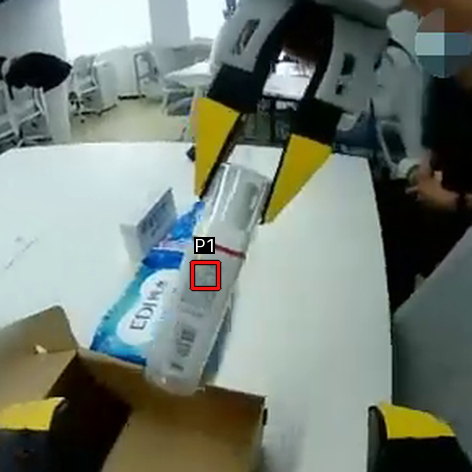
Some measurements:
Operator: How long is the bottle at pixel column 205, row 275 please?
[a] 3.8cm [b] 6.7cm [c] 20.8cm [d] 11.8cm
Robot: d
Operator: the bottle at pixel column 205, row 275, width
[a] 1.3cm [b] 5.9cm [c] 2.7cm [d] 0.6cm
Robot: c
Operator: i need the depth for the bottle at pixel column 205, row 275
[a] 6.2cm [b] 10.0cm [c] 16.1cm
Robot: c
